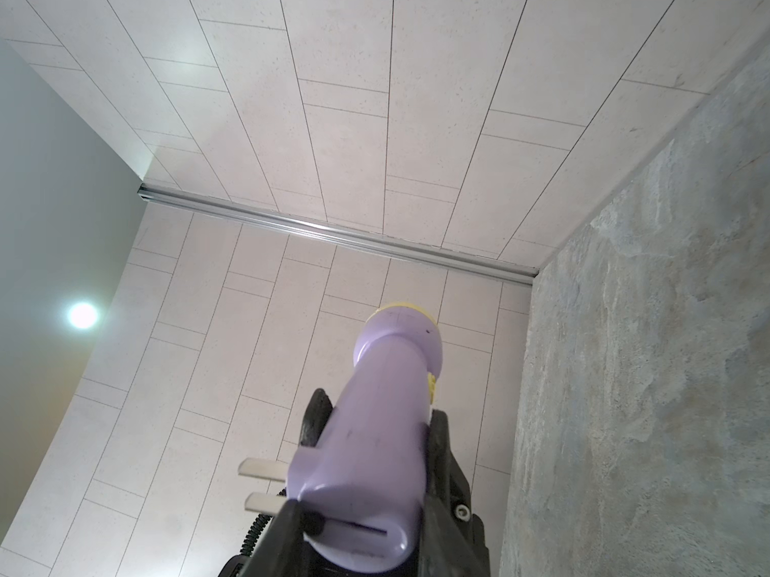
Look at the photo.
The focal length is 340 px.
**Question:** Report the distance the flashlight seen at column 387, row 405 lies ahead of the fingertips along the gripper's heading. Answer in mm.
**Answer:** The flashlight seen at column 387, row 405 lies ahead of the gripper tips, along the gripper axis, by 35mm.

